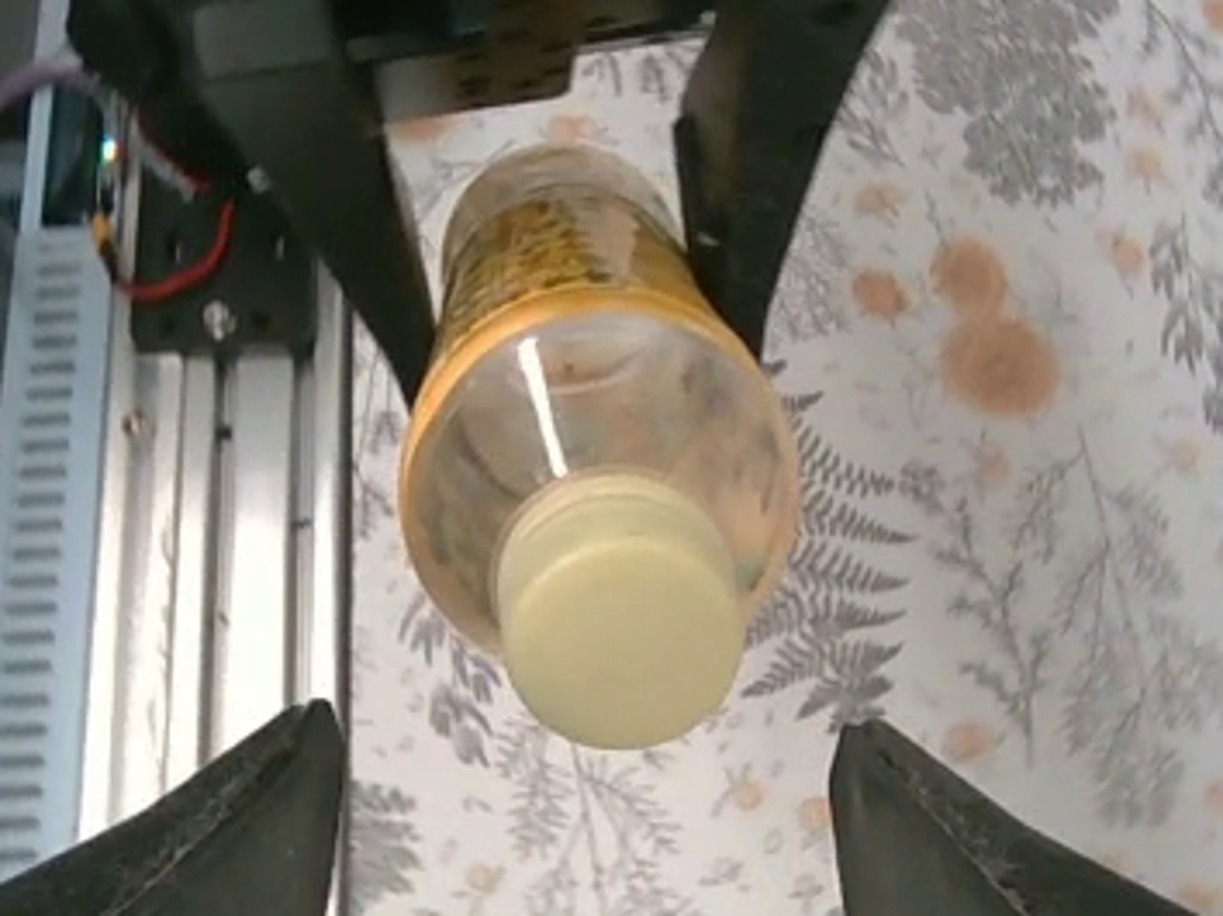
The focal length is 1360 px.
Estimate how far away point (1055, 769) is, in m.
0.483
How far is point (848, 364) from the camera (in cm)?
53.6
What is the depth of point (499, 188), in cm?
27.5
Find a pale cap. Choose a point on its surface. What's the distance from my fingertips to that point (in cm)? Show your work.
Where the fingertips would meet: at (585, 747), depth: about 14.9 cm
Pale cap: at (616, 617), depth: about 16.3 cm
Forward = object depth - fingertip depth = 16.3 - 14.9 = 1.4 cm
Right of the fingertips: about 0.4 cm
Down from the fingertips: about -1.4 cm
Distance = sqrt(forward^2 + right^2 + down^2) = sqrt(1.4^2 + 0.4^2 + (-1.4)^2) = 2.0 cm
